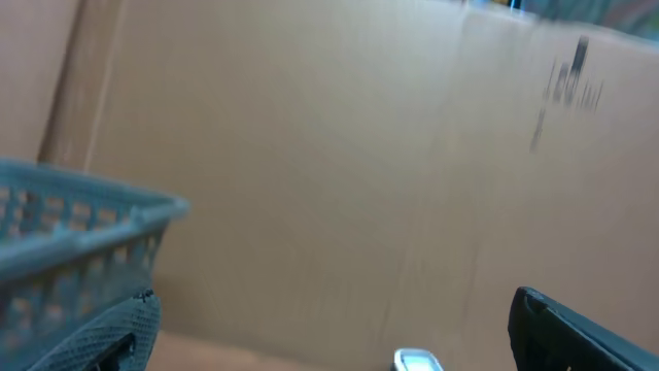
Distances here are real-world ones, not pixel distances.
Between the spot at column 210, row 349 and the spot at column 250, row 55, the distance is 55.6 cm.
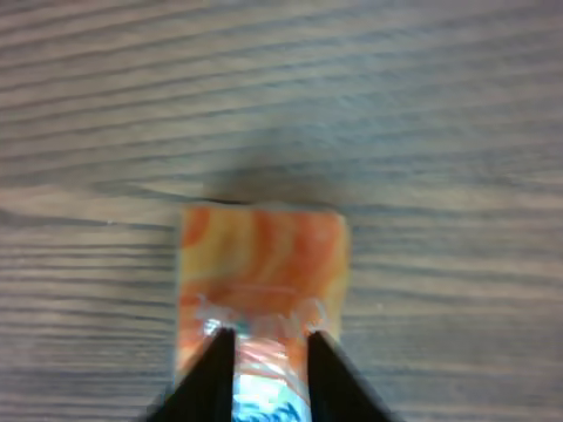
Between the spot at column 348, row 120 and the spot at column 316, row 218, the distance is 4.6 cm.
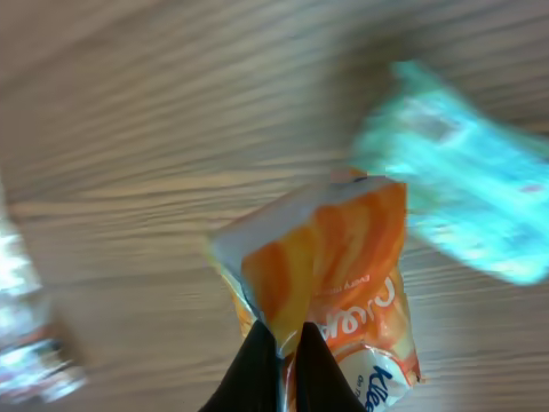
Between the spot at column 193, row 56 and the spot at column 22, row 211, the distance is 19.0 cm.
